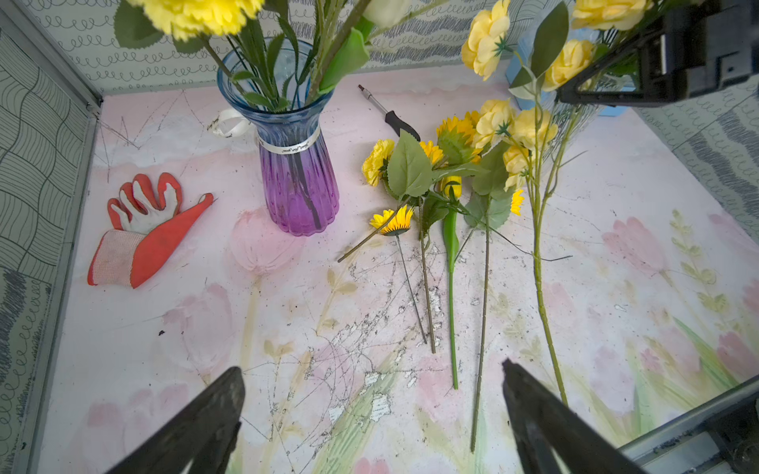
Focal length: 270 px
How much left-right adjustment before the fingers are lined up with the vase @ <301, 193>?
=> It's 0.087 metres left.
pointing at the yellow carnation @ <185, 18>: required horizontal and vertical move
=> The move is 0.070 metres left and 0.109 metres up.
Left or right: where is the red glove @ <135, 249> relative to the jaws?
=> The red glove? left.
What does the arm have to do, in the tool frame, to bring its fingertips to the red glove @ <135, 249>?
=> The hand-frame displacement from the fingertips to the red glove @ <135, 249> is 0.316 metres left, 0.092 metres down and 0.242 metres forward.
